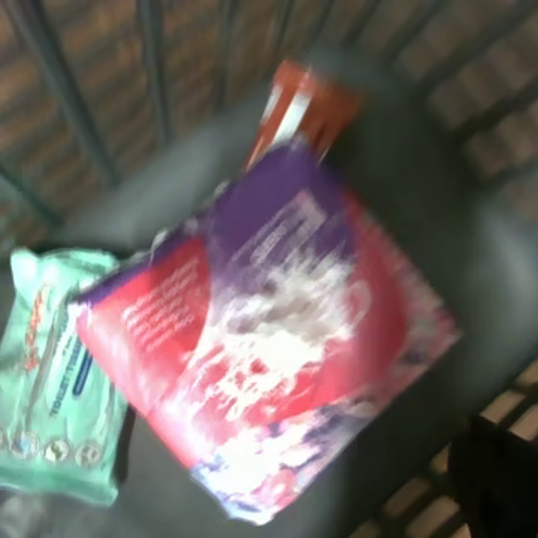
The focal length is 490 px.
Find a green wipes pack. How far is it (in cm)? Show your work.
Location: (54, 372)
Endpoints: (43, 492), (87, 250)
Span in pixels = √((87 − 43)² + (492 − 250)²) = 246 px
Actual span ≈ 12.1 cm
Distance = focal length × actual span ÷ span in pixels = 490 × 12.1 ÷ 246 = 24.1 cm
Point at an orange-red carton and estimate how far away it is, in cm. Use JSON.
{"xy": [301, 103], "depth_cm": 28.3}
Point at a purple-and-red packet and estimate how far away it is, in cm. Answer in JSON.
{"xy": [275, 323], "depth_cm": 19.5}
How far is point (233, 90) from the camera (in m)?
0.262
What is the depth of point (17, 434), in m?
0.229
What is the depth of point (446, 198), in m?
0.298
